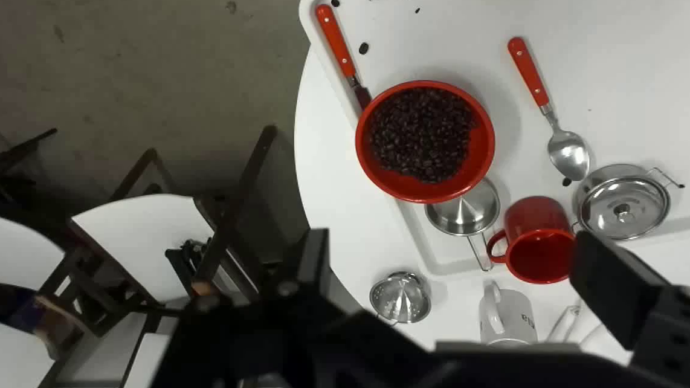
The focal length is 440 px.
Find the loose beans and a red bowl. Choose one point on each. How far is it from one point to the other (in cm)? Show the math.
Loose beans: at (364, 48), depth ≈ 52.5 cm
Red bowl: at (477, 148), depth ≈ 54.6 cm
Difference in the image plane ≈ 18.2 cm
Depth difference = 54.6 - 52.5 = 2.1 cm
Distance = √(difference in the image plane² + depth difference²) = √(18.2² + 2.1²) = 18.3 cm
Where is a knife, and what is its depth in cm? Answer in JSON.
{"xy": [342, 55], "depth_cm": 52.7}
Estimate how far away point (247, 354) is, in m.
0.111
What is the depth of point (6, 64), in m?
1.505
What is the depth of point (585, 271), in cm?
15.0
